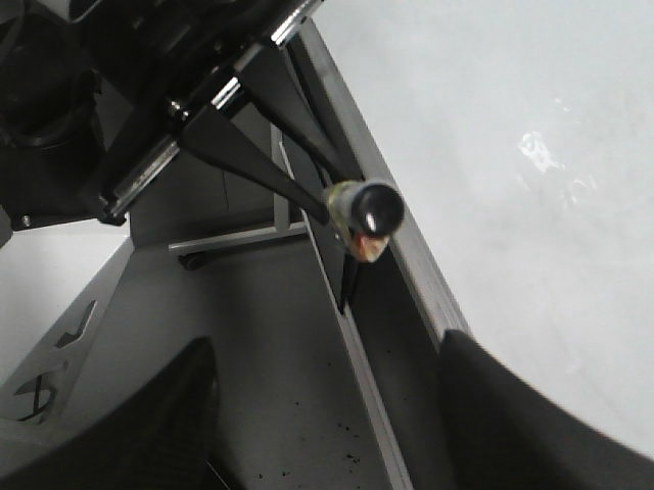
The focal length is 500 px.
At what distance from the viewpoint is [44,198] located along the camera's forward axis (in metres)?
0.426

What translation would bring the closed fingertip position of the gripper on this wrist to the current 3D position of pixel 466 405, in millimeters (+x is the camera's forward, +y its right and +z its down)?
(-22, 25, 1)

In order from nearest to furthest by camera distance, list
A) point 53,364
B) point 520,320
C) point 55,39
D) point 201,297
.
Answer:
point 520,320 < point 55,39 < point 53,364 < point 201,297

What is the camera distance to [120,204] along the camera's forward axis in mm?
229

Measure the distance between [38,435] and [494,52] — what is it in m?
0.553

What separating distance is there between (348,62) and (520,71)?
168mm

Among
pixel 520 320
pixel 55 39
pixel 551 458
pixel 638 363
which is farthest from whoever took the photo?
pixel 55 39

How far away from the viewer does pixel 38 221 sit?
0.453 meters

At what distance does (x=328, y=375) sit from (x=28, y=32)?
94.7 centimetres

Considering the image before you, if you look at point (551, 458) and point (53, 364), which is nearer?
point (551, 458)

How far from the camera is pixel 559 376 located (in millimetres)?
251

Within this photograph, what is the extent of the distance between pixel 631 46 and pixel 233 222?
1.126m

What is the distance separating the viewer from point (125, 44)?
210mm

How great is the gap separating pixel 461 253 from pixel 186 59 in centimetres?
19.1

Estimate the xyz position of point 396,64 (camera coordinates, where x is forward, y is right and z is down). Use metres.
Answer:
(0.393, 0.052, -0.133)

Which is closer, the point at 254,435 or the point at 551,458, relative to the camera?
the point at 551,458

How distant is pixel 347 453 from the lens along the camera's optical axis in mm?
1053

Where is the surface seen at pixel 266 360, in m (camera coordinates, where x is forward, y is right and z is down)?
(1.182, -0.153, 0.299)

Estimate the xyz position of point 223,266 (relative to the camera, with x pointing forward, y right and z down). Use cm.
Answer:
(133.5, -28.8, 8.7)

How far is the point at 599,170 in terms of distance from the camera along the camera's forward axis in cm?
26.4

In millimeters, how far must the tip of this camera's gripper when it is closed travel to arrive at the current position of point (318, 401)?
1055

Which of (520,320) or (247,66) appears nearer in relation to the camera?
(247,66)

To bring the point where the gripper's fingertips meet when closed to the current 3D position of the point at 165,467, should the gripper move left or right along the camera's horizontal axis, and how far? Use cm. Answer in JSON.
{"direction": "left", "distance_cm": 2.6}

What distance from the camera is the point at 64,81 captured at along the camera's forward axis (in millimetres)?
361

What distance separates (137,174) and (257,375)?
1009 millimetres

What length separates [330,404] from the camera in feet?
3.634

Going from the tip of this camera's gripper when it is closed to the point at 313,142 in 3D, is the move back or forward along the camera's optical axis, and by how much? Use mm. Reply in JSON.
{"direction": "forward", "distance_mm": 101}
